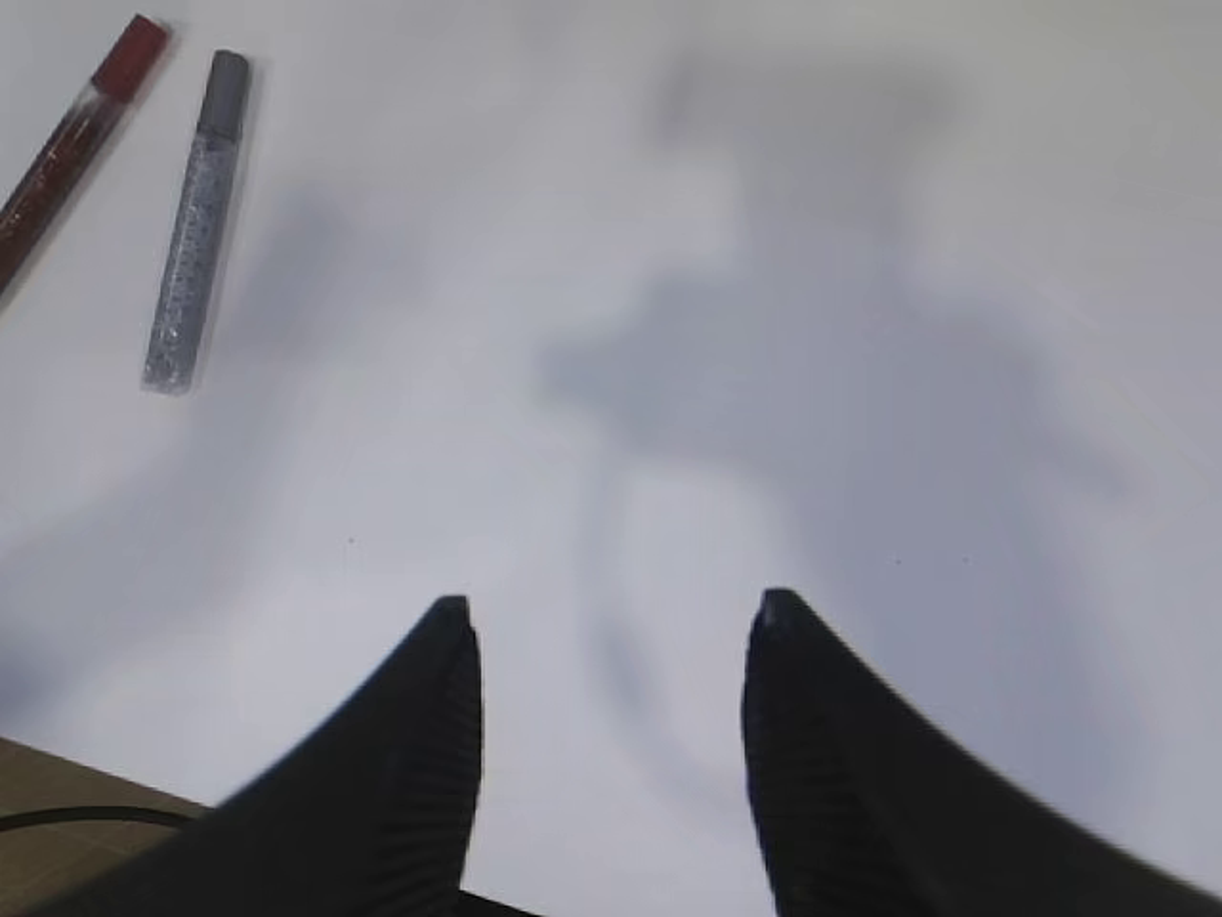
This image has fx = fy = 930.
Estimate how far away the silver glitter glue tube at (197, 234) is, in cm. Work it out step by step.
True size ≈ 13.4 cm
Opposite edges: (164, 391), (236, 53)
Size in pixels = √((236 − 164)² + (391 − 53)²) = 346 px
Depth = focal length × true size ÷ size in pixels = 930 × 13.4 ÷ 346 = 36.0 cm
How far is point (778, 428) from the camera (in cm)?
32.4
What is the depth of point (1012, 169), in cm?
32.4
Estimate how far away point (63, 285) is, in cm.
37.2
